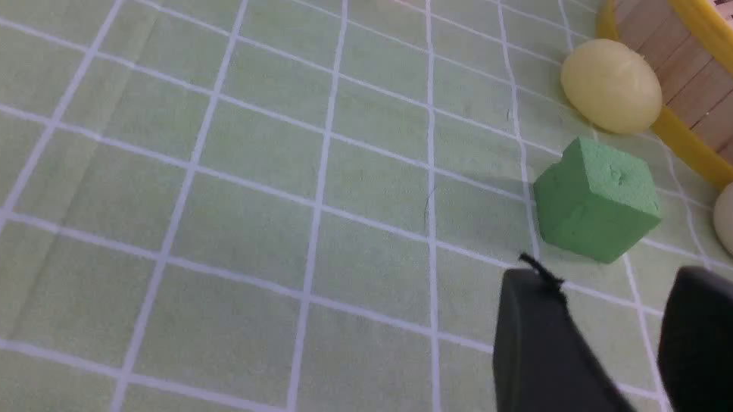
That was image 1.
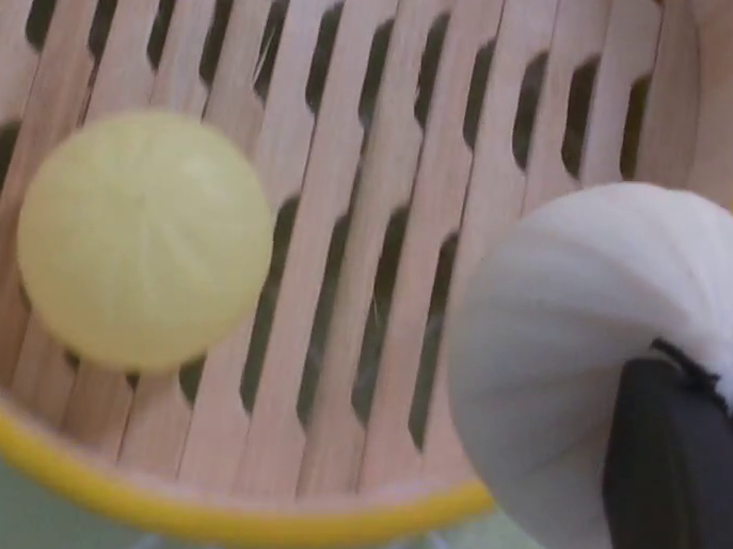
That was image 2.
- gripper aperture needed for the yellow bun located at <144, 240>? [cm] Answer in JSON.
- {"result_cm": 5.7}
